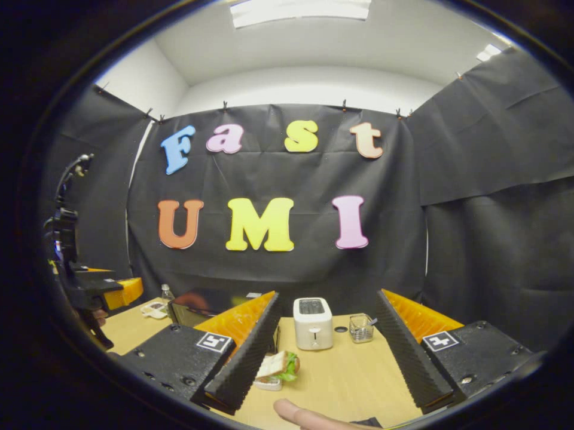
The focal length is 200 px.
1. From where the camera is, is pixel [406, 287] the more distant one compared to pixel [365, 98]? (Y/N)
N.
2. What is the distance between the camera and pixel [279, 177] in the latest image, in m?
1.060 m.
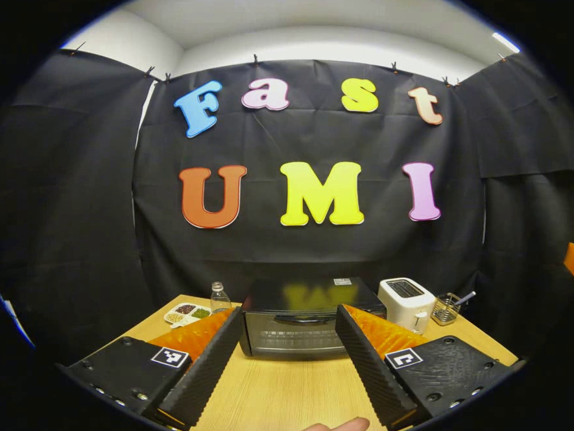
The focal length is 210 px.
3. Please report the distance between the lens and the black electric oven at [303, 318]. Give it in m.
0.357 m.
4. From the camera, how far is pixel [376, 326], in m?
0.101 m.
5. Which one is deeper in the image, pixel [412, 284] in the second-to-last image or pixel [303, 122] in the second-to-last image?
Pixel [303, 122] in the second-to-last image.
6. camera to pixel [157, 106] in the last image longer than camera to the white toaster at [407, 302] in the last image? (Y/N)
Y.
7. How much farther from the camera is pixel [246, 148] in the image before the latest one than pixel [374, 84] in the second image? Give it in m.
0.287 m.
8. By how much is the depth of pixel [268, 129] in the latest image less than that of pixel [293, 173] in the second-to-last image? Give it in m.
0.239 m.
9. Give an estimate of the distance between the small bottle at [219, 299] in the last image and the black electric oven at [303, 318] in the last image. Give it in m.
0.233 m.
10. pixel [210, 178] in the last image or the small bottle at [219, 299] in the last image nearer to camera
The small bottle at [219, 299] in the last image.
